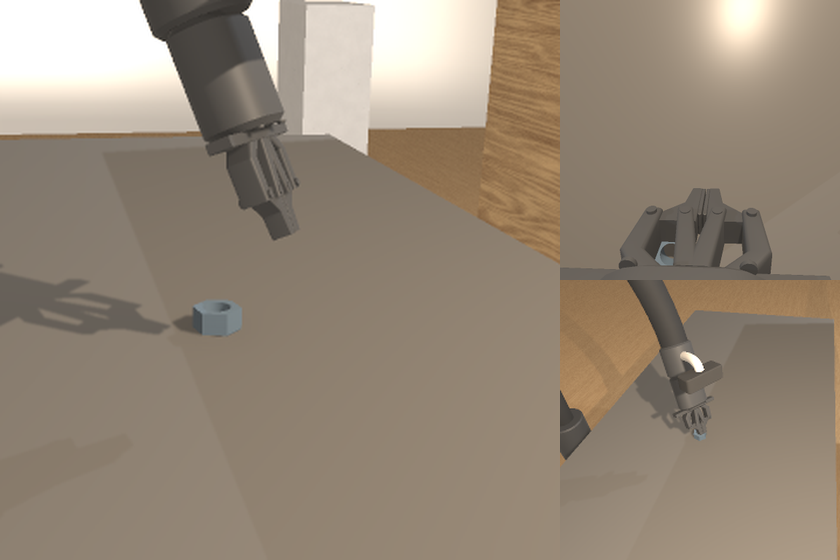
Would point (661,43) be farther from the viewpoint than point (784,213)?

yes

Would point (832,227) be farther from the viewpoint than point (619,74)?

no

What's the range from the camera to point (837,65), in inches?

7.8

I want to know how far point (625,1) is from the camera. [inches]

8.6

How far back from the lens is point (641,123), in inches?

7.9

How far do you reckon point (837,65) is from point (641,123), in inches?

7.7

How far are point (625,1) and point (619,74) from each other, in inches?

3.0

